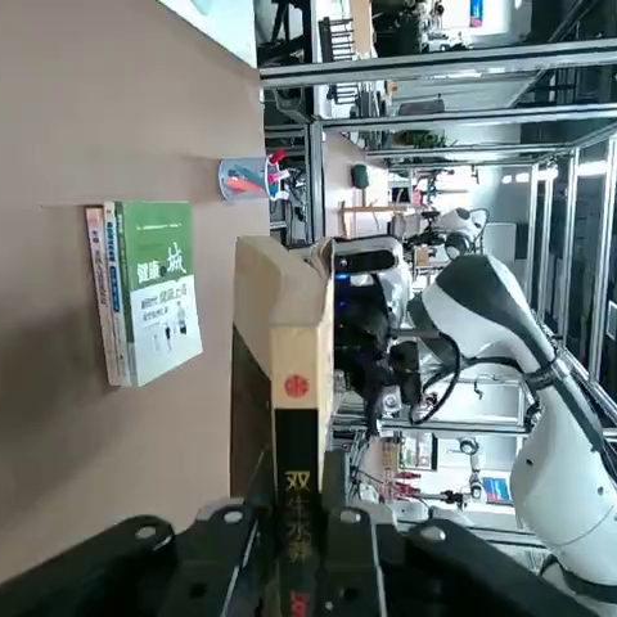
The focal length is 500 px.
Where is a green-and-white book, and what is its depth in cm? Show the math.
Position in the image: (154, 230)
Opposite edges: (153, 202), (165, 372)
Size in the image = sqrt((165 - 153)**2 + (372 - 202)**2) = 170 px
Physical size ~ 23.8 cm
Depth = focal length * physical size / size in the image = 500 * 23.8 / 170 = 70.0 cm
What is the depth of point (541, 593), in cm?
8.5
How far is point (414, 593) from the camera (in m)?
0.100
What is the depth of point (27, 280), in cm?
51.7
